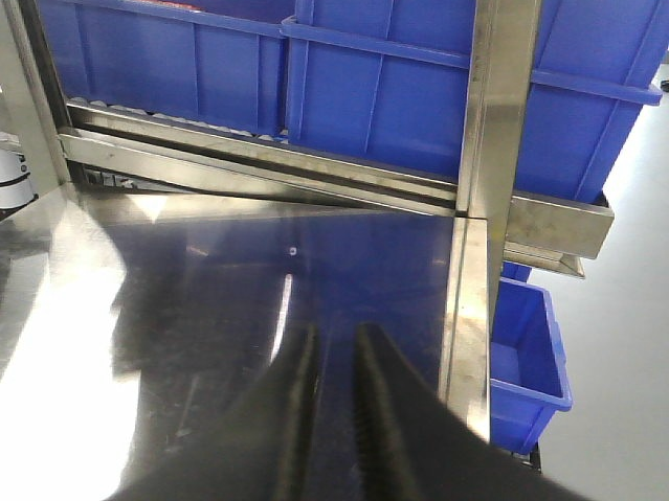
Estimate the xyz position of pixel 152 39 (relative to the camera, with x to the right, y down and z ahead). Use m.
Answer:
(-0.271, -0.316, 0.766)

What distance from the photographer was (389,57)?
0.656 metres

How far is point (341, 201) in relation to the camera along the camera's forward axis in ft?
2.289

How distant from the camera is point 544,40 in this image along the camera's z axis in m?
0.602

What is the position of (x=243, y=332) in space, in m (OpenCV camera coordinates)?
(-0.082, 0.074, 0.471)

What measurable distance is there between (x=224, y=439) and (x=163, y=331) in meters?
0.427

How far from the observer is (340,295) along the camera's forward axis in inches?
20.43

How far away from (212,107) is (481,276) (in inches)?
19.79

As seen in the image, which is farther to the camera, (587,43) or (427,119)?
(427,119)

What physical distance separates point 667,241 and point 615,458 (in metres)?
1.270

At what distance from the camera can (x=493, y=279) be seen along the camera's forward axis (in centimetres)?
66.9

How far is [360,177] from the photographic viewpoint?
711 mm

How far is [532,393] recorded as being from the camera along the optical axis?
102.0 cm

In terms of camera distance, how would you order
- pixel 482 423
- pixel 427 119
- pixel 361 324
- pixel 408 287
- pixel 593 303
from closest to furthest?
pixel 482 423 → pixel 361 324 → pixel 408 287 → pixel 427 119 → pixel 593 303

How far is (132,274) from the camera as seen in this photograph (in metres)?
0.549

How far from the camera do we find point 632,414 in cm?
141.5

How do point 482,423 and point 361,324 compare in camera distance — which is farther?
point 361,324

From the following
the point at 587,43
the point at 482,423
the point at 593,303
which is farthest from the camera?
the point at 593,303

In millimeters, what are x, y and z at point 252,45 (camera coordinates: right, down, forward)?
(-117, -294, 733)

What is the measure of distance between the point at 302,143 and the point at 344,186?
0.109 meters

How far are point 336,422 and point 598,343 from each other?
4.998 feet

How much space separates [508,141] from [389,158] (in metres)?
0.192
